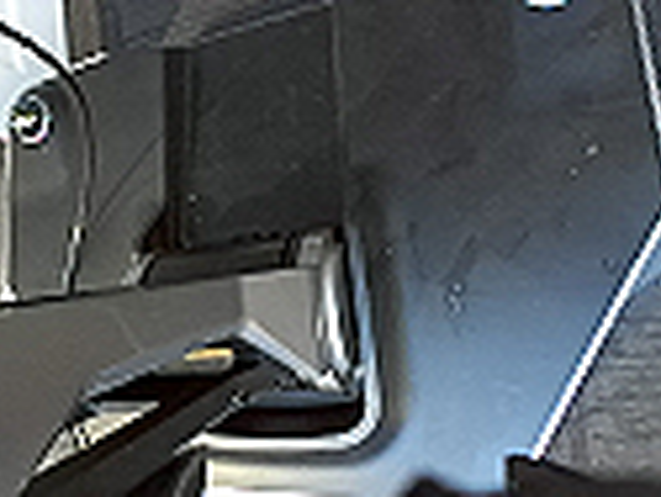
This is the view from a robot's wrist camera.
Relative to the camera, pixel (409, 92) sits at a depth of 420 millimeters.
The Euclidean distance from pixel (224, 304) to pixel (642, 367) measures 601 millimeters.
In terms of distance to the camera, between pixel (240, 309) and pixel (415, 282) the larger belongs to pixel (415, 282).
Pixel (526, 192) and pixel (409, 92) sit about 131 millimeters from each other.
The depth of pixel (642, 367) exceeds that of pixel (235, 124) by 122 millimeters.
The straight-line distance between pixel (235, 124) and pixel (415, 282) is 258 millimeters.
